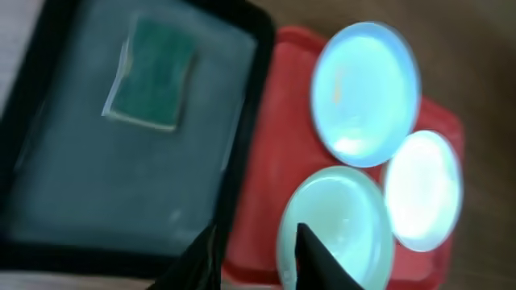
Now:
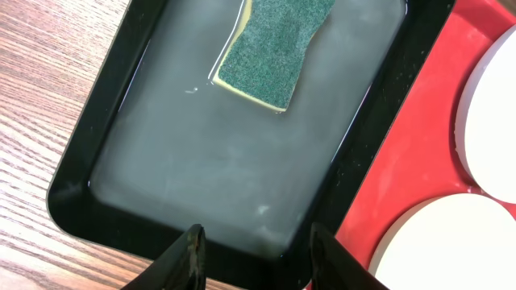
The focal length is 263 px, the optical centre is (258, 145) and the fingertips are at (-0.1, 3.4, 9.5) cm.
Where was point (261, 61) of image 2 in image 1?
[145, 94]
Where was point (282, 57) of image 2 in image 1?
[162, 89]
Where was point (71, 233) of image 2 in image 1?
out of view
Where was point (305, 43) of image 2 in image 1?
[179, 77]
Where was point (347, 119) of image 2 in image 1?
[228, 129]
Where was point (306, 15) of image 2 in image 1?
[174, 58]
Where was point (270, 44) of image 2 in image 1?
[150, 81]
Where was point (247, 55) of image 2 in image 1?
[132, 91]
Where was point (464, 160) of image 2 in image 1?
[323, 134]
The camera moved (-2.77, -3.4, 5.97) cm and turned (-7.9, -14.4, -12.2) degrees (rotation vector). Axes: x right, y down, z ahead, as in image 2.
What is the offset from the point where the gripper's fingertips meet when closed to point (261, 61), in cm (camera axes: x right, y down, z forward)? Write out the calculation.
In image 1: (145, 94)
Lens distortion: small
With the camera's turn undone = (145, 94) rotated by (7.9, 14.4, 12.2) degrees = (230, 44)
Parallax in x = 230 - 261 = -31 px
Pixels from centre = 230 - 258 = -28 px
Depth = (focal length * move right - pixels from centre * move ahead) / parallax = (263 * (-2.77) - (-28) * 5.97) / (-31) = (-728.51 - (-167.16)) / (-31) = -561.35 / (-31) = 18.1 cm
Right of the camera = (x - centre x) * depth / focal length = (261 - 258) * 18.1 / 263 = 0.2 cm
Down from the camera = (y - centre y) * depth / focal length = (61 - 145) * 18.1 / 263 = -5.8 cm
From the fingertips = (right, down, depth) - fingertips = (0.2, -5.8, 18.1) - (-0.1, 3.4, 9.5) = (0.3, -9.2, 8.6) cm
Between the fingers? no
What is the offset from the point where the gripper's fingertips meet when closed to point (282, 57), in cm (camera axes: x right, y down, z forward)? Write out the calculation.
In image 1: (162, 89)
Lens distortion: small
With the camera's turn undone = (162, 89) rotated by (7.9, 14.4, 12.2) degrees = (246, 42)
Parallax in x = 246 - 282 = -36 px
Pixels from centre = 246 - 258 = -12 px
Depth = (focal length * move right - pixels from centre * move ahead) / parallax = (263 * (-2.77) - (-12) * 5.97) / (-36) = (-728.51 - (-71.64)) / (-36) = -656.87 / (-36) = 18.2 cm
Right of the camera = (x - centre x) * depth / focal length = (282 - 258) * 18.2 / 263 = 1.7 cm
Down from the camera = (y - centre y) * depth / focal length = (57 - 145) * 18.2 / 263 = -6.1 cm
From the fingertips = (right, down, depth) - fingertips = (1.7, -6.1, 18.2) - (-0.1, 3.4, 9.5) = (1.8, -9.5, 8.7) cm
Between the fingers? no
